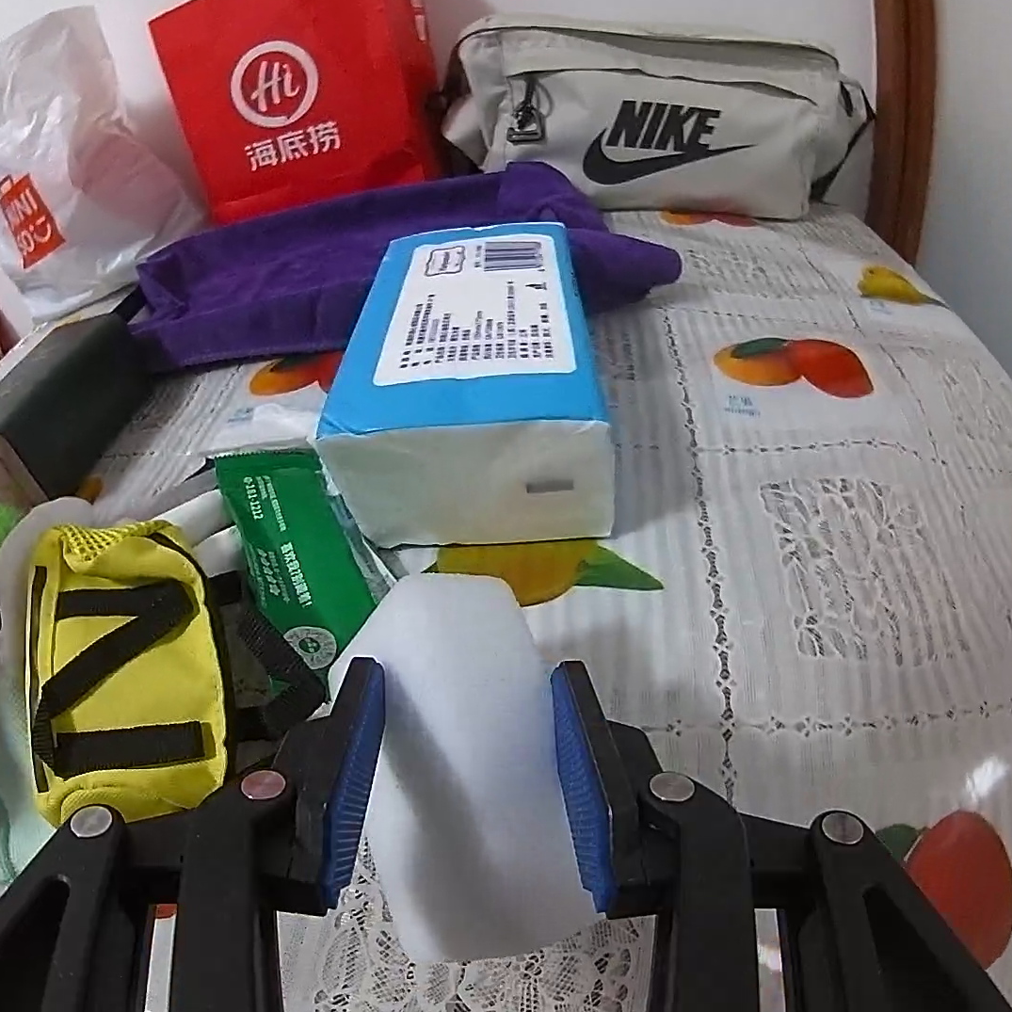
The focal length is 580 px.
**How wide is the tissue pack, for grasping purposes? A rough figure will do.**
I'd estimate 0.08 m.

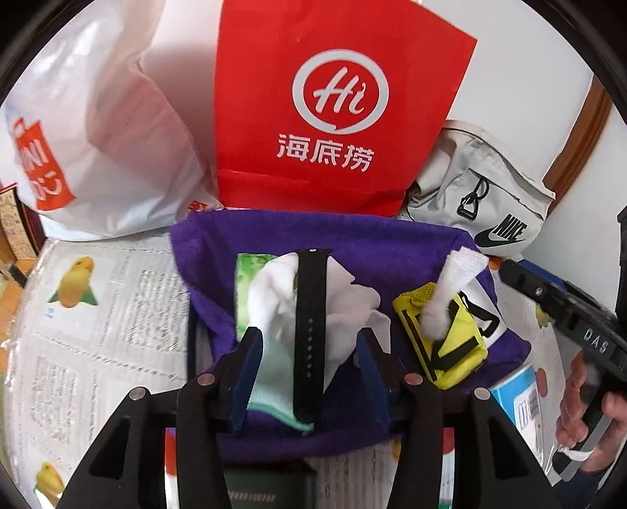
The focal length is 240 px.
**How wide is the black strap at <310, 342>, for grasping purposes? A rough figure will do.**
I'd estimate 0.02 m.

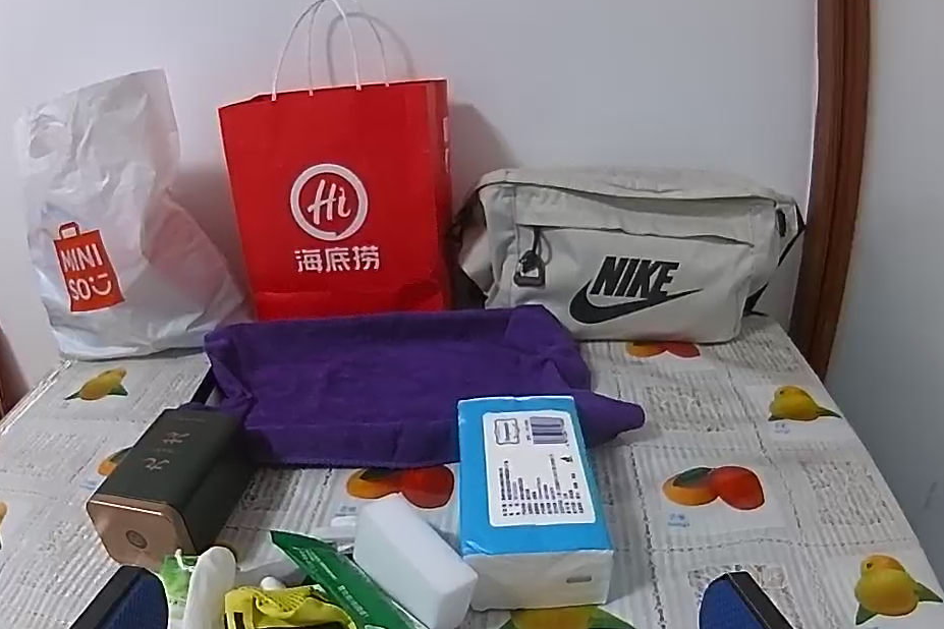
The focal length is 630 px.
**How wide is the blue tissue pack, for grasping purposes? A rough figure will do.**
I'd estimate 0.09 m.

